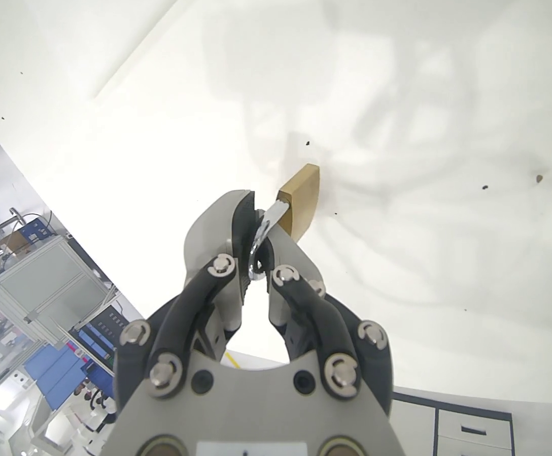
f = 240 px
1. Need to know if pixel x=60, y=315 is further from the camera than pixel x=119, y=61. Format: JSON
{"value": true}
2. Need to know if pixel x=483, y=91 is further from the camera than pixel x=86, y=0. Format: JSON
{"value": false}
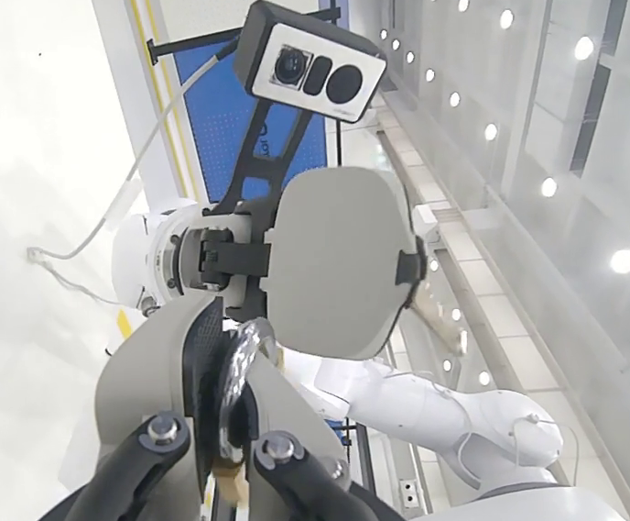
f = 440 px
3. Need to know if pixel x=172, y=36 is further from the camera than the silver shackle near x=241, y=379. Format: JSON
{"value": true}
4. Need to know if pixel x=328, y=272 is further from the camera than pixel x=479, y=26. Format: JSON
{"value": false}
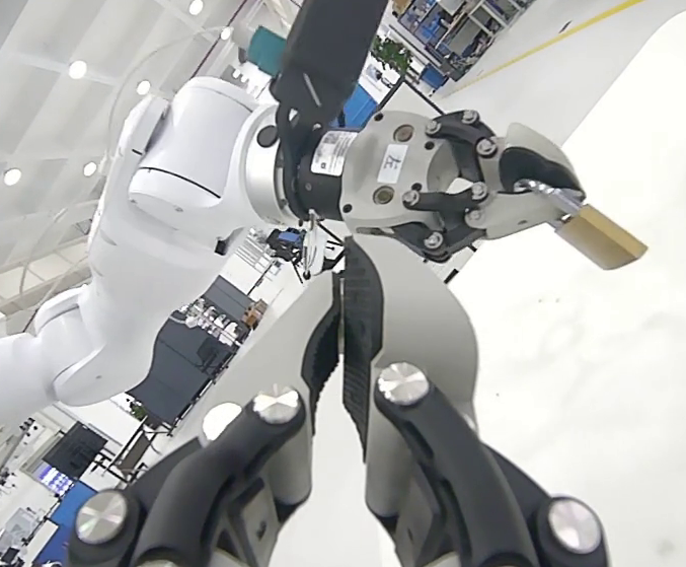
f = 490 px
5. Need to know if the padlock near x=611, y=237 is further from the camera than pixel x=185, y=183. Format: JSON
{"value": false}
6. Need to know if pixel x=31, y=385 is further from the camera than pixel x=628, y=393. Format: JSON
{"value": true}
